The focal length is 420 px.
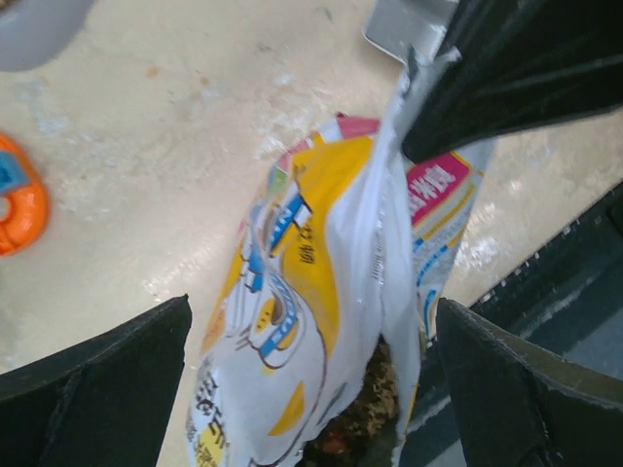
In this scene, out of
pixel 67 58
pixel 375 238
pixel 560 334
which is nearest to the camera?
pixel 375 238

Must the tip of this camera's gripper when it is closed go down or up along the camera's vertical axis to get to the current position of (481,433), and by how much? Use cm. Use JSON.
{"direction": "down", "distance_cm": 2.4}

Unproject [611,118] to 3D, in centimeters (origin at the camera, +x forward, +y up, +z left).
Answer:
(43.2, 12.5, -32.6)

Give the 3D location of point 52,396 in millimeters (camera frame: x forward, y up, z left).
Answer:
(76, -29, 46)

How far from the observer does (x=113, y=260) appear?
435mm

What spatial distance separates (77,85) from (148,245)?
0.169 m

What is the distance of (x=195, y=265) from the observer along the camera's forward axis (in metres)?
0.437

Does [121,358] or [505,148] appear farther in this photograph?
[505,148]

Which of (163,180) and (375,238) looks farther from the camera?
(163,180)

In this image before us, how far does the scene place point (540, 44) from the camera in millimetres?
132

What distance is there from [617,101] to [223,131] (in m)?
0.351

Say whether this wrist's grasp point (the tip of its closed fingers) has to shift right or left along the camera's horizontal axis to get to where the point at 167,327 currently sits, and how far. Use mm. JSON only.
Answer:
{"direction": "left", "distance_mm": 43}

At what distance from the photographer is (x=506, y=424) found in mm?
86

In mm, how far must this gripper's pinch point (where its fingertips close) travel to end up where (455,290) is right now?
339

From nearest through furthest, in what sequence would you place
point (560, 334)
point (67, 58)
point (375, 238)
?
point (375, 238) < point (67, 58) < point (560, 334)

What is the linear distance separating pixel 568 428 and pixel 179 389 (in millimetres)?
446

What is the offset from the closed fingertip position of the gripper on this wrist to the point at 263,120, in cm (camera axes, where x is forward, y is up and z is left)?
(27.6, 13.9, 4.8)

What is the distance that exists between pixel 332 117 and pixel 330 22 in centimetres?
9.3

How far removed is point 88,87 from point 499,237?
44.7 cm

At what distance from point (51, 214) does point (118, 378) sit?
0.397 m

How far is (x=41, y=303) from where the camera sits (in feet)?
1.435

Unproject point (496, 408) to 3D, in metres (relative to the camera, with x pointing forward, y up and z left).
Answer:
(0.092, -0.040, -0.042)

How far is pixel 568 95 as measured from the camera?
0.143 meters

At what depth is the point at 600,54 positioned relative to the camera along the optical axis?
129 mm

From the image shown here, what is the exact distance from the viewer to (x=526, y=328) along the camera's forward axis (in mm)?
447

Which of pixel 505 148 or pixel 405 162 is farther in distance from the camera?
pixel 505 148

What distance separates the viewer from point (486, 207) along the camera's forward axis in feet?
1.438
